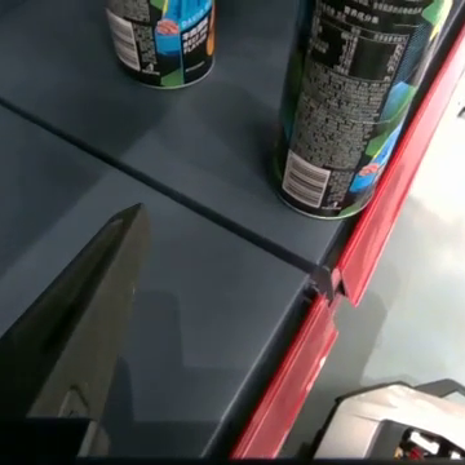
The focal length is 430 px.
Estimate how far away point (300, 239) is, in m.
0.240
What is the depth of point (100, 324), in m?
0.090
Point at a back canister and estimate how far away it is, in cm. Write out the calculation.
Pixel: (162, 38)
Opposite edges: (114, 44), (213, 44)
Apparent size = 213 - 114 = 99 px
Actual size: about 6.3 cm
Distance from the camera = focal length * actual size / apparent size = 430 * 6.3 / 99 = 27.4 cm
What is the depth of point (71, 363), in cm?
7.8
